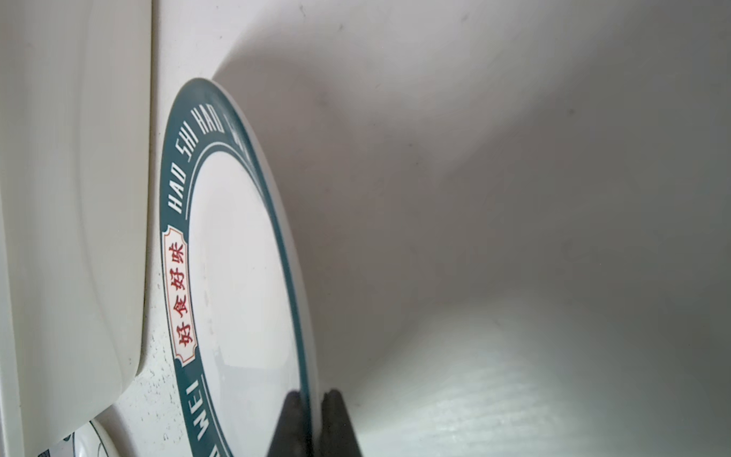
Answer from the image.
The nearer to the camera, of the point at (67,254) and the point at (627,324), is the point at (627,324).
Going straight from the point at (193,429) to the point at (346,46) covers 0.20 meters.
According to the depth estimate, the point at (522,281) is 0.10 meters from the camera.
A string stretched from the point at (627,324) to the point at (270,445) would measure 0.08 meters.
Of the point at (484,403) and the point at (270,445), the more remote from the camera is the point at (484,403).
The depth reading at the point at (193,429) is 0.19 meters.
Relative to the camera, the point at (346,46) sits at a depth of 0.12 meters.
